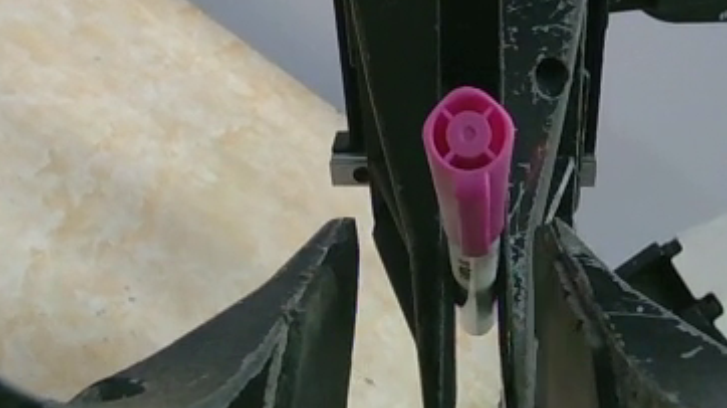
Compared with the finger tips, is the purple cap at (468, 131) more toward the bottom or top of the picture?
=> top
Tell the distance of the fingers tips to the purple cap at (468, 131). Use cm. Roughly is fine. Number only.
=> 5
